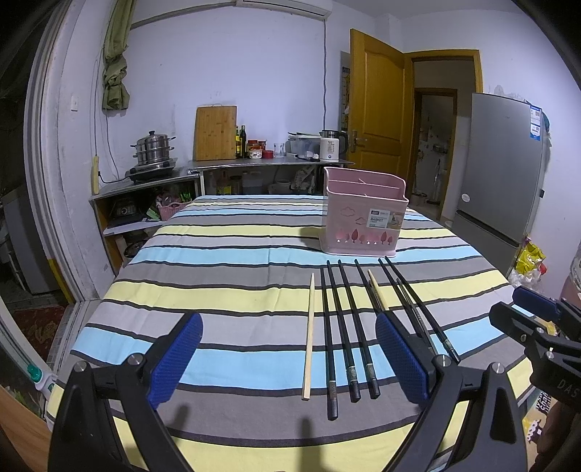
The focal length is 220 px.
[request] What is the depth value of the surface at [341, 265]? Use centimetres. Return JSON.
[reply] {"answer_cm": 35.0}
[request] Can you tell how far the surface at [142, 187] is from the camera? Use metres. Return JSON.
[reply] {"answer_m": 1.061}
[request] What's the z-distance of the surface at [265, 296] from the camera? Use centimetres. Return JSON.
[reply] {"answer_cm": 28.8}
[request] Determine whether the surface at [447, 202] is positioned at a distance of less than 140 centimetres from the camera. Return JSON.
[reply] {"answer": false}
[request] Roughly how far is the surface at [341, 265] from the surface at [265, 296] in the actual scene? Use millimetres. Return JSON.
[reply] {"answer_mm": 135}
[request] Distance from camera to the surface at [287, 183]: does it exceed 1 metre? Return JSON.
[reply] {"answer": true}
